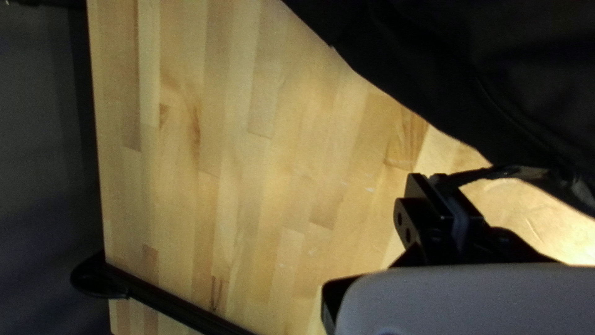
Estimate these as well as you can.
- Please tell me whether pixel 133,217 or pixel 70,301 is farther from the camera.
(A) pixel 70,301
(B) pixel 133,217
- (A)
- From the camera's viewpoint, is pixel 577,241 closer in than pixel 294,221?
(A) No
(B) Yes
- (B)
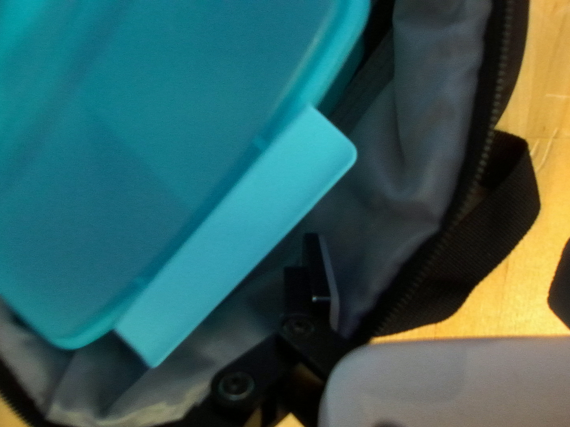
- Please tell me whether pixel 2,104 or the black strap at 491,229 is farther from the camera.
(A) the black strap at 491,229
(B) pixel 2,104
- (A)
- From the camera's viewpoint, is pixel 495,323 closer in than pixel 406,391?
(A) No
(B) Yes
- (A)
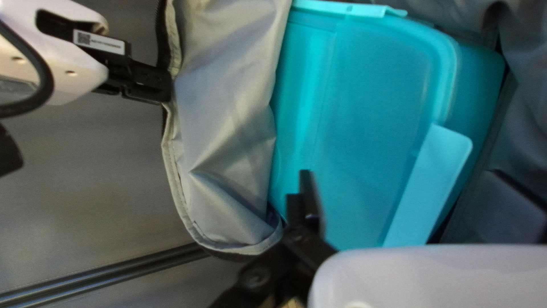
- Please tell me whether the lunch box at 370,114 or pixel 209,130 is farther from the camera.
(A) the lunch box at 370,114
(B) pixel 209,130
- (B)
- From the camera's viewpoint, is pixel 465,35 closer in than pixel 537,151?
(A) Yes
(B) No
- (B)
